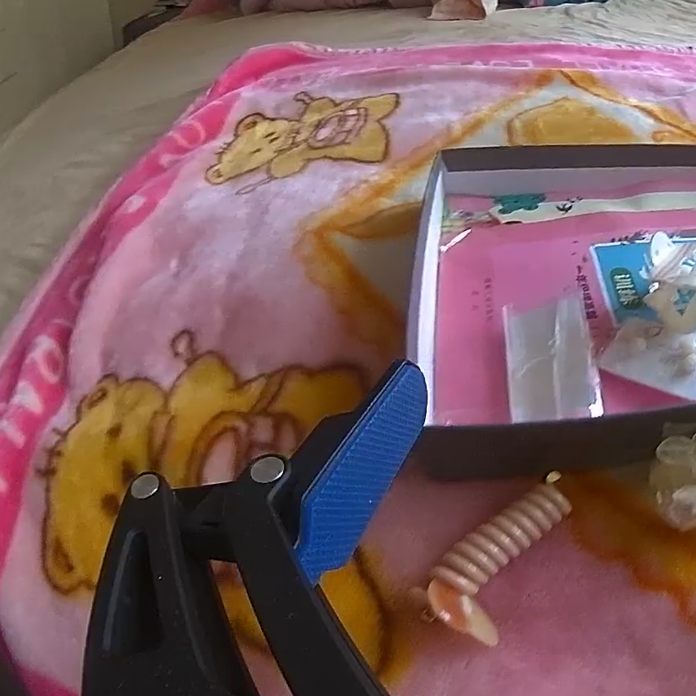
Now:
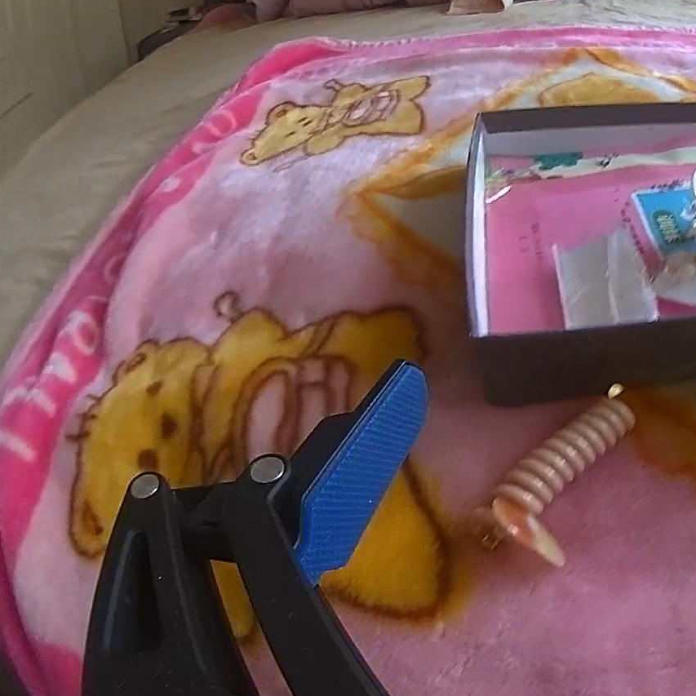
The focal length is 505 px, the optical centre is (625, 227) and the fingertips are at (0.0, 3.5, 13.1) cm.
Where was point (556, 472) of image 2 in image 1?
[490, 558]
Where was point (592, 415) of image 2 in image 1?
[528, 503]
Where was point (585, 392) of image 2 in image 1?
[527, 473]
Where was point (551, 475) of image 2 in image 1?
[485, 560]
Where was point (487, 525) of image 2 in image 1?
[424, 603]
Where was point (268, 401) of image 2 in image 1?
[219, 460]
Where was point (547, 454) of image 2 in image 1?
[482, 540]
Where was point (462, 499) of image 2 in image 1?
[401, 576]
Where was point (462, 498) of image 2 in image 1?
[401, 575]
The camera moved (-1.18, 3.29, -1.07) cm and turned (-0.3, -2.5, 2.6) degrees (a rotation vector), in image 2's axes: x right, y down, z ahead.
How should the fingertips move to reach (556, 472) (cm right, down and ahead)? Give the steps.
In image 1: (490, 558)
Lens distortion: too large to triangulate
Estimated depth ≈ 15.7 cm
Right of the camera ≈ -2.4 cm
Down from the camera ≈ 8.4 cm
Offset = (right, down, depth) - fingertips = (-2.4, 8.4, 15.7) - (0.0, 3.5, 13.1) = (-2.4, 4.9, 2.6) cm
If I closed now, would that point be between the fingertips? no
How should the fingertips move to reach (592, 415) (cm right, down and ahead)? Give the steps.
In image 1: (528, 503)
Lens distortion: too large to triangulate
Estimated depth ≈ 17.6 cm
Right of the camera ≈ -1.2 cm
Down from the camera ≈ 6.9 cm
Offset = (right, down, depth) - fingertips = (-1.2, 6.9, 17.6) - (0.0, 3.5, 13.1) = (-1.2, 3.4, 4.5) cm
If I closed now, would that point be between the fingertips? no
